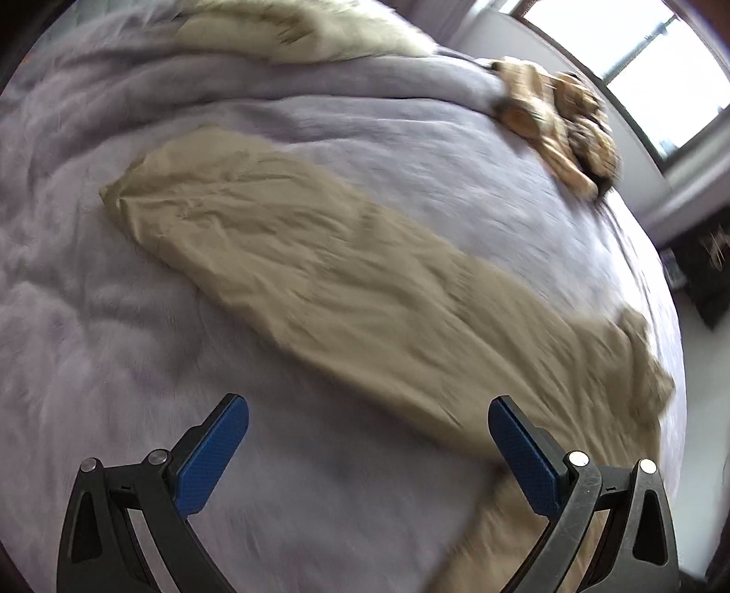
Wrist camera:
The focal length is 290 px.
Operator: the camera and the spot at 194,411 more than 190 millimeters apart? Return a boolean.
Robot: false
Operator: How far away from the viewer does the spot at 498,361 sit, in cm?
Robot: 21 centimeters
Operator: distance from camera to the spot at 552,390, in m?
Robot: 0.21 meters
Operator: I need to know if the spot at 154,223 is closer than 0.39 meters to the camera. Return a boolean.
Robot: true
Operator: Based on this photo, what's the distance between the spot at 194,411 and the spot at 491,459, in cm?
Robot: 21 centimeters
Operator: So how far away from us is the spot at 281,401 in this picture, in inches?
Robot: 6 inches
